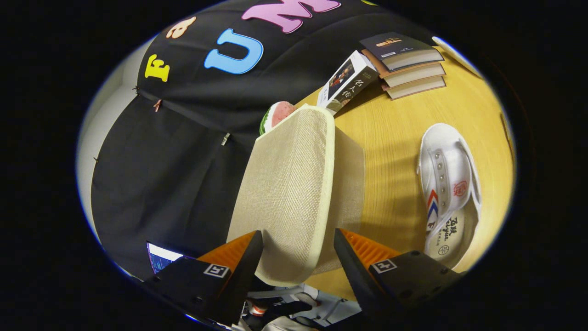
What distance is the point at (318, 162) from the camera at?
A: 154 mm B: 89 mm
Answer: A
What distance is the wooden table at (395, 138) from the camera at?
A: 554 mm B: 269 mm
Answer: B
What distance is the watermelon-slice toy at (278, 112) from the camera at?
A: 379 mm B: 560 mm C: 828 mm
Answer: B
What distance is the point at (339, 271) from the camera at?
A: 117 mm B: 245 mm C: 56 mm D: 26 mm
Answer: B
What distance is the point at (208, 144) from the camera at?
A: 1864 mm B: 1005 mm
Answer: B
What distance is the point at (287, 214) from the camera at?
A: 258 mm B: 146 mm
Answer: B
